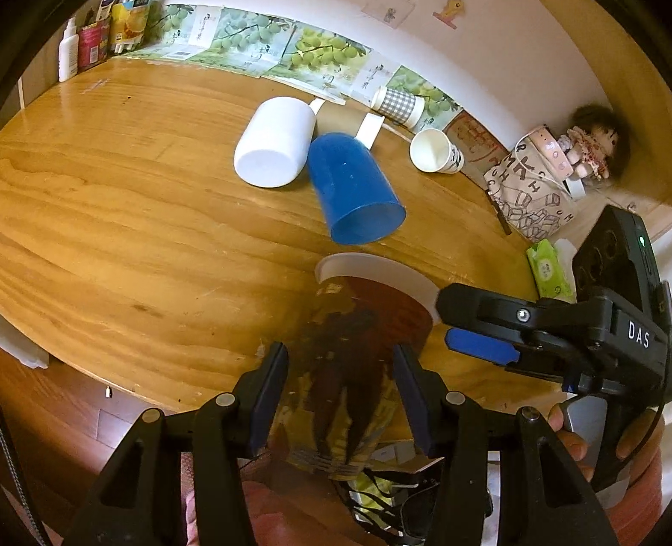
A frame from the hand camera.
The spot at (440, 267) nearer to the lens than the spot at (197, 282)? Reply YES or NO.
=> NO
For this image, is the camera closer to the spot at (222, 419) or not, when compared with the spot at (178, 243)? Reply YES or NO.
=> YES
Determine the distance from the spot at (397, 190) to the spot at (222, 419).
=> Somewhere around 32.2 cm.
